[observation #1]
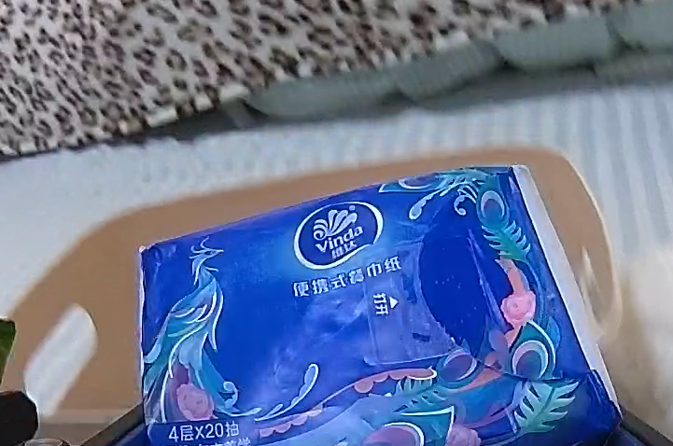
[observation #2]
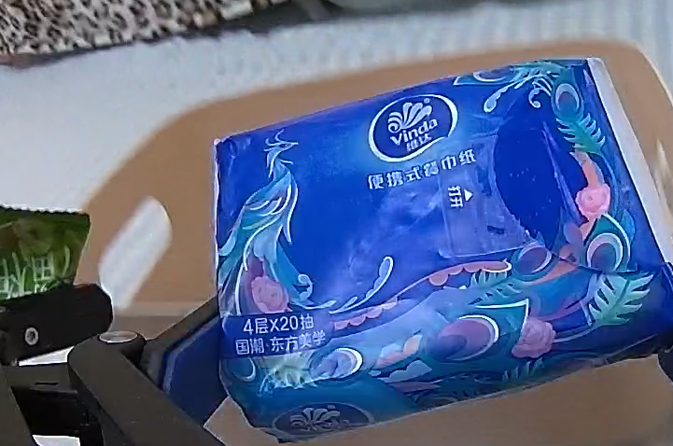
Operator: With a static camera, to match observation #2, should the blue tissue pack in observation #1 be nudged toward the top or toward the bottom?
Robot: toward the top
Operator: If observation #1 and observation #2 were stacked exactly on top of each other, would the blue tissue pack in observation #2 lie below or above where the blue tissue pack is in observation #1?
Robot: above
